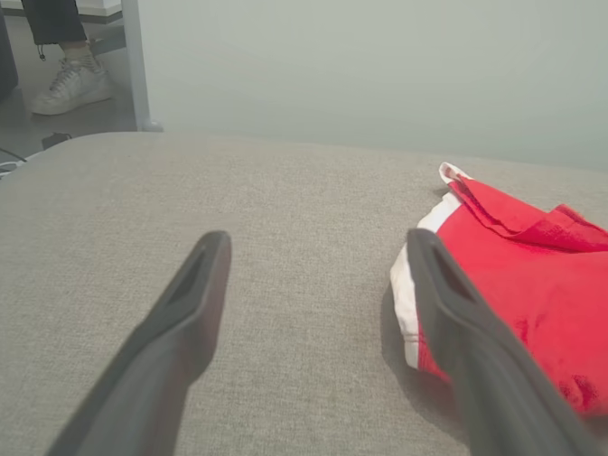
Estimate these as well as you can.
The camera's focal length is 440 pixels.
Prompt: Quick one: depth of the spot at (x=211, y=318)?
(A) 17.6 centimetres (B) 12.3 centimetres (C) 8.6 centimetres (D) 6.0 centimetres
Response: C

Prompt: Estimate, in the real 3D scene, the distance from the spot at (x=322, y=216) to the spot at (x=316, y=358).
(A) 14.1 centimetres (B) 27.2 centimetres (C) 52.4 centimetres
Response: A

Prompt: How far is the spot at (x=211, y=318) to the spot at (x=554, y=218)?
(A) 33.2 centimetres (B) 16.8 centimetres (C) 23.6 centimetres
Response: A

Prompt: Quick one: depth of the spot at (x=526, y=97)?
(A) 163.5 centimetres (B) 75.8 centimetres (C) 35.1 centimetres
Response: B

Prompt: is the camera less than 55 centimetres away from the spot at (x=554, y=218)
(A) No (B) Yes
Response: B

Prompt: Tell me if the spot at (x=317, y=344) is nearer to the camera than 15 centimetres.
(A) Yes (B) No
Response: B

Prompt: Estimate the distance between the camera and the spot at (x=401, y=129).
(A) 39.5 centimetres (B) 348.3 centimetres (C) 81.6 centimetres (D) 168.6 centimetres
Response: C

